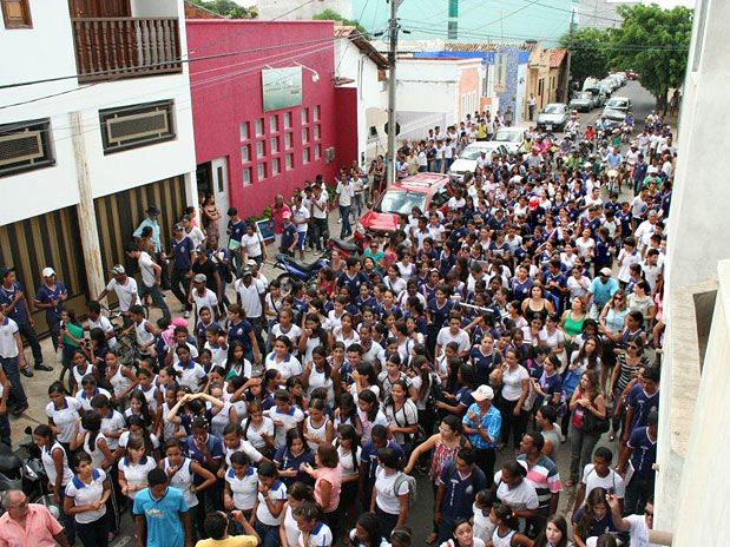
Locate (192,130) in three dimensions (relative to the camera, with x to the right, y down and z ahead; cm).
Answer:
(-352, -293, 1512)

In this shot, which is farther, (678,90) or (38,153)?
(678,90)

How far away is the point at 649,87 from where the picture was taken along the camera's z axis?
39938 millimetres

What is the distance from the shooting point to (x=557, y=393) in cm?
791

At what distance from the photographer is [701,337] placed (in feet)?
21.5

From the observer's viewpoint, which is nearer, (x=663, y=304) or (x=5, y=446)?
(x=5, y=446)

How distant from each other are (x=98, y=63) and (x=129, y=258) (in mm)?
3513

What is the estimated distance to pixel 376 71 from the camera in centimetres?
2448

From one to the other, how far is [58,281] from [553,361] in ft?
24.7

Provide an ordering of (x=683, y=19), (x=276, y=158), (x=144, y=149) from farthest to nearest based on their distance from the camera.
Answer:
(x=683, y=19), (x=276, y=158), (x=144, y=149)

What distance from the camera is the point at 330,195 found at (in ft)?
66.4

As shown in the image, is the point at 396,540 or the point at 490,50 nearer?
the point at 396,540

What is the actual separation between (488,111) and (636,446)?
3204 cm

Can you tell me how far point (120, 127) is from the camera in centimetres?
1326

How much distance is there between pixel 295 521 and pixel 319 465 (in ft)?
2.37

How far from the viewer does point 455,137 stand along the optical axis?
1101 inches

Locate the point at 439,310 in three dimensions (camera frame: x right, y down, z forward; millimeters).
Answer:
(1009, 505, 10047)

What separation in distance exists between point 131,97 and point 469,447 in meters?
9.71

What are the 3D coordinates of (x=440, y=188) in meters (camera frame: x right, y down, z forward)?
(1.73, -1.96, 16.94)

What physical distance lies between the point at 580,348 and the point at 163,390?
4647mm

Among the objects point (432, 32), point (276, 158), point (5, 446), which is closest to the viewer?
point (5, 446)

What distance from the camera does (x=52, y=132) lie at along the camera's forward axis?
11.9 meters

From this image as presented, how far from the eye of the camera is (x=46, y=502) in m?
7.20
